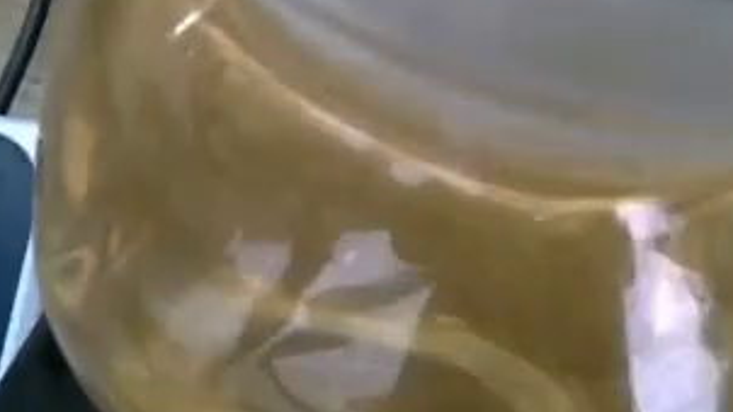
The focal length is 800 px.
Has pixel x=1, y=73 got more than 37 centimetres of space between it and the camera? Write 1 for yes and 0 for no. 0
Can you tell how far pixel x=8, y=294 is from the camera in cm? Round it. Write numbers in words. twelve centimetres
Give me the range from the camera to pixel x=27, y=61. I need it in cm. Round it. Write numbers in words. twenty-one centimetres
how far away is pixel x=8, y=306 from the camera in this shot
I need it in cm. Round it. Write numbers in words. twelve centimetres
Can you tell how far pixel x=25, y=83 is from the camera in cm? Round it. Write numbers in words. twenty-one centimetres
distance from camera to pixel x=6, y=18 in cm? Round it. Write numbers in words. twenty-one centimetres
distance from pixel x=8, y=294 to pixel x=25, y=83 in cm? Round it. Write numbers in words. ten centimetres
